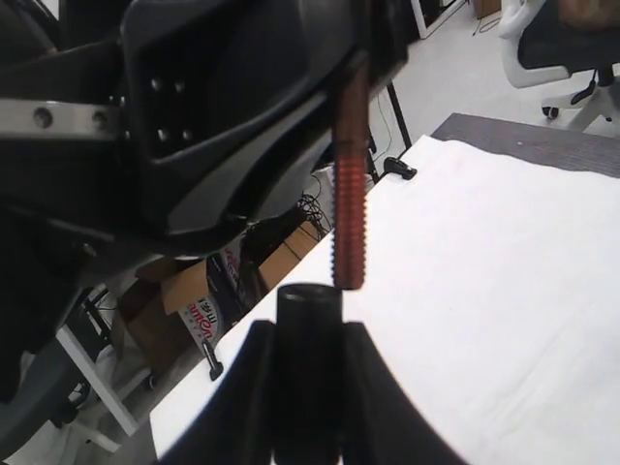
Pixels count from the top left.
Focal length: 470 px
The black sleeve seen at (310, 362) is at a depth of 10.5 centimetres.
When the point at (405, 408) and the point at (538, 198) are compared by distance to the camera, the closer is the point at (405, 408).
The point at (314, 313) appears at a camera distance of 10.6 centimetres.
For the point at (266, 263) versus the point at (64, 176), closer to the camera is the point at (64, 176).
For the point at (277, 398) versus the point at (547, 184), closer to the camera is the point at (277, 398).
